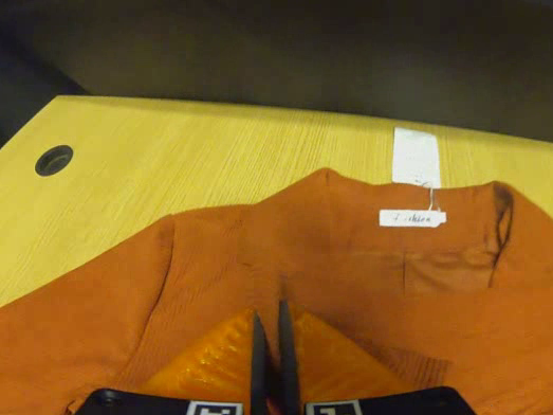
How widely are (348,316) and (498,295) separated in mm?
114

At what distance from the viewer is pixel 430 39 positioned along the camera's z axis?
9.15 inches

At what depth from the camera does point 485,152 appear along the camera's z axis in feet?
1.042

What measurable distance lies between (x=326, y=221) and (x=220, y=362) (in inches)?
7.02

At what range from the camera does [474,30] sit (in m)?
0.208

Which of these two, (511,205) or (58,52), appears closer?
(511,205)

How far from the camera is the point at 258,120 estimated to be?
375mm

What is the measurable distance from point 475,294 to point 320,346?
0.162 metres

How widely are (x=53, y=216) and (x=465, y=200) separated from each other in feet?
1.318

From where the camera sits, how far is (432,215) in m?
0.268

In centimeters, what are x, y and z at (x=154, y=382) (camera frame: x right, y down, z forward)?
(-3.7, 6.3, 8.8)

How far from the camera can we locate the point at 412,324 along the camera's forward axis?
204 mm

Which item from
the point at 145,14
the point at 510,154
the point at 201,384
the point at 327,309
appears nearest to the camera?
the point at 201,384

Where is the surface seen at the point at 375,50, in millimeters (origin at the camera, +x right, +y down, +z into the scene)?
(90, -156, 262)

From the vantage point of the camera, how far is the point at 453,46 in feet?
0.762

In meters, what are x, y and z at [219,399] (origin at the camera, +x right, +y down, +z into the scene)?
(-0.015, 0.062, 0.080)

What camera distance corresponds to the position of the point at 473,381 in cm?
16.4

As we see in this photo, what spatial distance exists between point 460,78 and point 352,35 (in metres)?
0.116

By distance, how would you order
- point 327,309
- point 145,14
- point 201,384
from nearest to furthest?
point 201,384
point 327,309
point 145,14

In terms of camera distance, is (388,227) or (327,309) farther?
(388,227)

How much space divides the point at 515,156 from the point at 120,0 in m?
0.455

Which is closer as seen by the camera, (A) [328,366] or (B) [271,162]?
(A) [328,366]

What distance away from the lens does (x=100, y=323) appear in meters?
0.217
